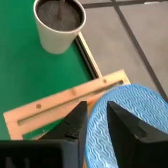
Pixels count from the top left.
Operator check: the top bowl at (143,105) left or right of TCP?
right
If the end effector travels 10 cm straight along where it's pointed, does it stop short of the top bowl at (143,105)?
no
